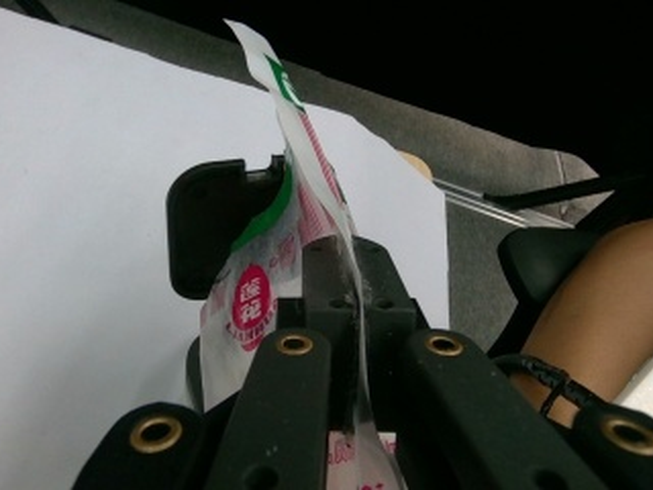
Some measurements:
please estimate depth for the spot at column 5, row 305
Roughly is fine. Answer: 266 millimeters
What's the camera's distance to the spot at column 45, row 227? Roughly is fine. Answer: 302 millimeters
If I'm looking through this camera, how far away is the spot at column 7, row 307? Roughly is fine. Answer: 265 millimeters
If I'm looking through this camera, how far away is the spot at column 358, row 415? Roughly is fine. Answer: 83 millimeters
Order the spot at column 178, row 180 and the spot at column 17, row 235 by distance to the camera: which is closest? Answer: the spot at column 178, row 180
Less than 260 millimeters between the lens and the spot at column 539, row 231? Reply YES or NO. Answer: NO
